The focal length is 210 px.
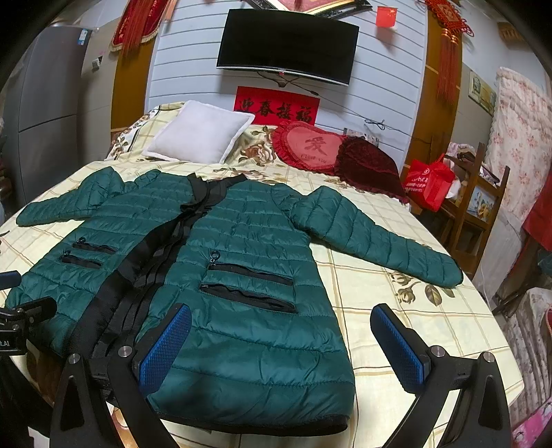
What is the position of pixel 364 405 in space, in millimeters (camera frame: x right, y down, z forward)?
(88, 162, 157)

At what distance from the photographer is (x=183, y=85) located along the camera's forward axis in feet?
3.120

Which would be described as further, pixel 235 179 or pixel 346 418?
pixel 235 179

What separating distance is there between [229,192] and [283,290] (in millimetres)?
315

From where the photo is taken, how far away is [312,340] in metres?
0.195

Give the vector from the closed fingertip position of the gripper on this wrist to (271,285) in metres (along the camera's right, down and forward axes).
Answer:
(-0.009, 0.014, 0.128)

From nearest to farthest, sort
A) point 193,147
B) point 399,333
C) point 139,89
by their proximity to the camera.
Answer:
1. point 399,333
2. point 193,147
3. point 139,89

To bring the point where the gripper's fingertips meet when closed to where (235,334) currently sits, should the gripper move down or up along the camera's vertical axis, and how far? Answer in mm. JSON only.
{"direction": "down", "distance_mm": 46}

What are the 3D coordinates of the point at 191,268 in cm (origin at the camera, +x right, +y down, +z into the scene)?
(-10.7, 3.0, 24.9)

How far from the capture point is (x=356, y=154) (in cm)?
108.8

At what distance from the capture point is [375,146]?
111.9 centimetres

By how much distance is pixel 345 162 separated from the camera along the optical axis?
106.4 centimetres

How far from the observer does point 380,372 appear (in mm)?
191

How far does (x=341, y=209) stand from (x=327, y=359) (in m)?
0.332

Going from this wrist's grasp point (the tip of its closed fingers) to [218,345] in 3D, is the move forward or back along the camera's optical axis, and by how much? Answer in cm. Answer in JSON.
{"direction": "forward", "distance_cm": 3.9}

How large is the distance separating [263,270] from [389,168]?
3.983 ft

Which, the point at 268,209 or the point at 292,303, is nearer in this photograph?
the point at 292,303

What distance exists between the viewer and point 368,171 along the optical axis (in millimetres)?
1069

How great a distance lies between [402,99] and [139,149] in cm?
156.6

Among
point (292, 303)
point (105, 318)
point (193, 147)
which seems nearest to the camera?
point (105, 318)

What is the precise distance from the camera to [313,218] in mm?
390

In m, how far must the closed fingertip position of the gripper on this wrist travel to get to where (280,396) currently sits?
0.086

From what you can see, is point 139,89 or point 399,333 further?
point 139,89

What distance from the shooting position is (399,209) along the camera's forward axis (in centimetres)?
74.0

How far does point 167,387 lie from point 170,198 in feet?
1.295

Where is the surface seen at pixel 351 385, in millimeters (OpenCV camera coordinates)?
(66, 125, 151)

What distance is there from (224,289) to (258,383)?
11.8 cm
